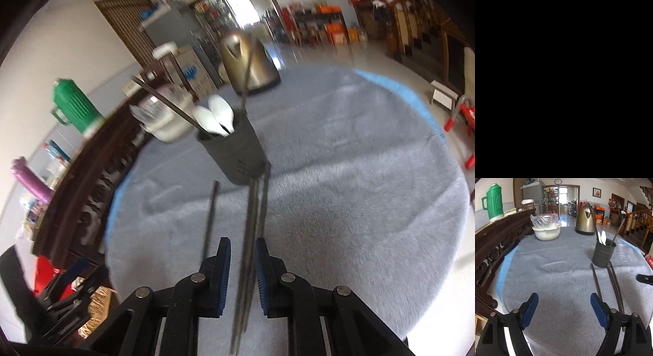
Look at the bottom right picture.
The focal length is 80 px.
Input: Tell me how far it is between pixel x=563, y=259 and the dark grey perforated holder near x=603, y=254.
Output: approximately 6.3 inches
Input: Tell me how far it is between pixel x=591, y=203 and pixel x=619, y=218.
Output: approximately 75.4 inches
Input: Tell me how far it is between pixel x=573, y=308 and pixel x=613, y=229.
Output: approximately 154.0 inches
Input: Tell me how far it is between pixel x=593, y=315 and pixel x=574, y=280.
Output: approximately 4.9 inches
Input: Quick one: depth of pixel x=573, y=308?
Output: approximately 7.8 inches
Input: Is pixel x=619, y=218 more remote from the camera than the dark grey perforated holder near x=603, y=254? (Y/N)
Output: Y
